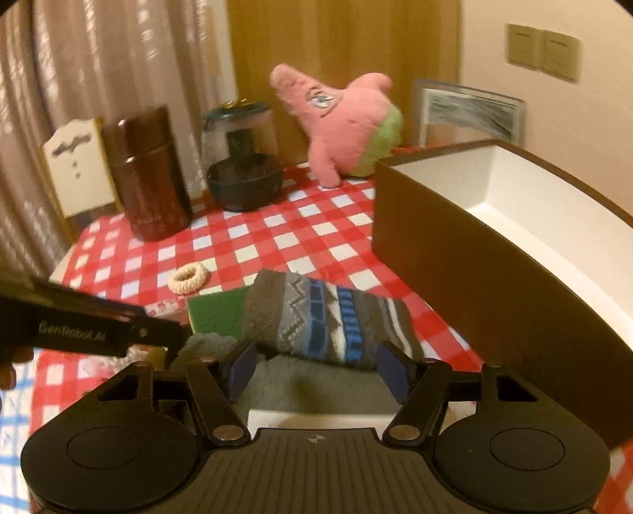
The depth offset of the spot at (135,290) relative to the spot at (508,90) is -11.9 cm.
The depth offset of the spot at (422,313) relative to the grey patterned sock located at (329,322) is 6.4 cm.
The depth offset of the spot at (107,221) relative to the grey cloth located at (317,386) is 27.6 cm.
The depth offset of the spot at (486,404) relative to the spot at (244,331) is -14.3 cm.
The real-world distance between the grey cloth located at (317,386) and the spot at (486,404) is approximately 15.2 cm.
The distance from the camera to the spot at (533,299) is 16.6 cm.
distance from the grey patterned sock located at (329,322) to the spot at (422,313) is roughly 11.5 cm
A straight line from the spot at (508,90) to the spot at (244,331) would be 64.2 cm long.
